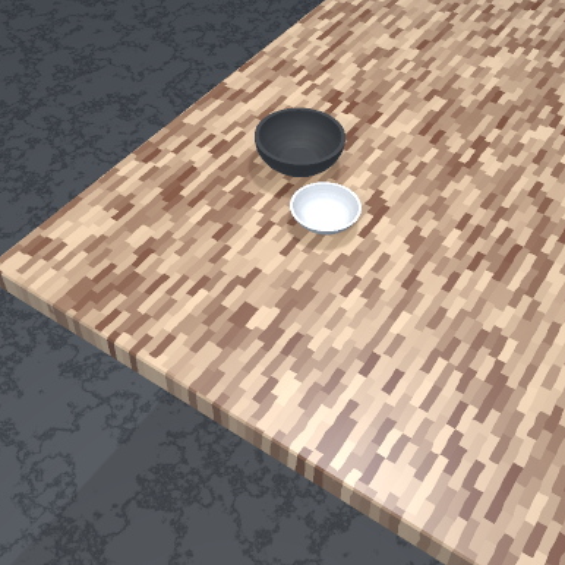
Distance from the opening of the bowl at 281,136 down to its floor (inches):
1.5 inches
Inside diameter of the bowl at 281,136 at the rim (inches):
3.7 inches
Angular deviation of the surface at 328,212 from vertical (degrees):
88°
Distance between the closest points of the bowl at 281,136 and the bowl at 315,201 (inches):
0.5 inches
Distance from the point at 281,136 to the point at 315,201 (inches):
4.4 inches
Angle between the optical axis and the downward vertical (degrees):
41°
